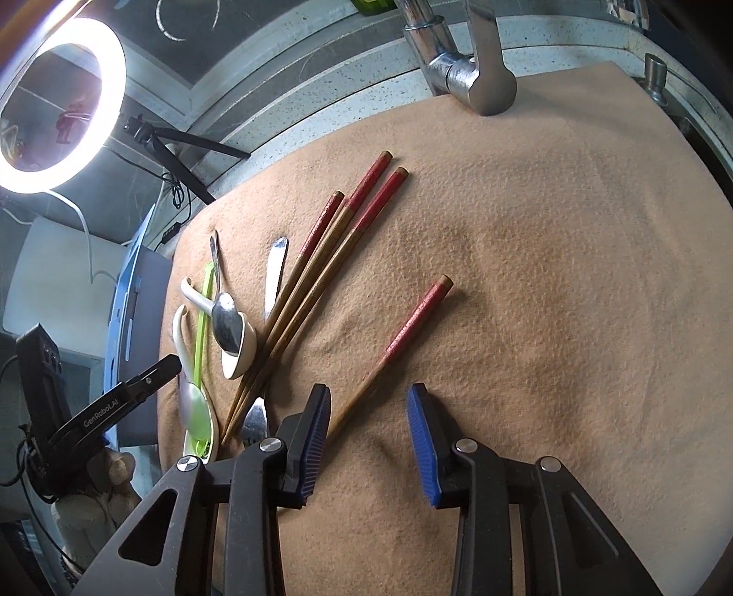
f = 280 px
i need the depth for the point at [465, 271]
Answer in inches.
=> 5.0
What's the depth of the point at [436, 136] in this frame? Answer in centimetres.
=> 15.6
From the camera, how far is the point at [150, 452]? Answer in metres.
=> 0.286
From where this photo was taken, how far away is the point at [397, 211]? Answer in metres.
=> 0.153
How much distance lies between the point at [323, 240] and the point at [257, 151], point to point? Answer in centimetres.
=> 31.3
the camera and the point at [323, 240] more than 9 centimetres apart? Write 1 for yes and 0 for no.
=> 1
